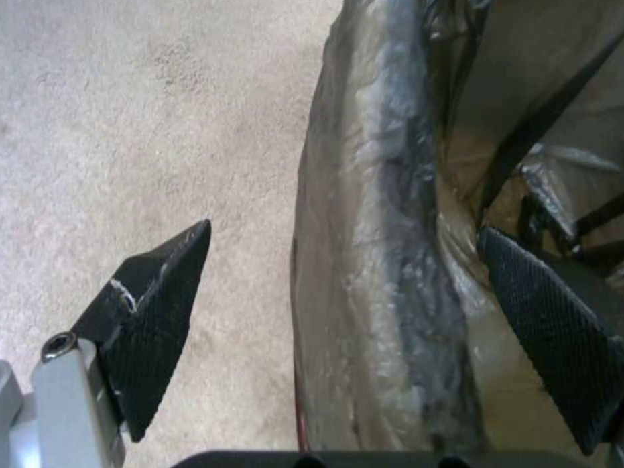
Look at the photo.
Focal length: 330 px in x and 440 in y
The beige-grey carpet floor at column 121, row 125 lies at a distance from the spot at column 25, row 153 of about 8.3 centimeters.
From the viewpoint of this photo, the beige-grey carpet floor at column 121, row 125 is 31.9 centimeters away.
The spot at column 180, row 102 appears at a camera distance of 33.5 centimeters.
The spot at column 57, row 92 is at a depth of 31.8 centimeters.
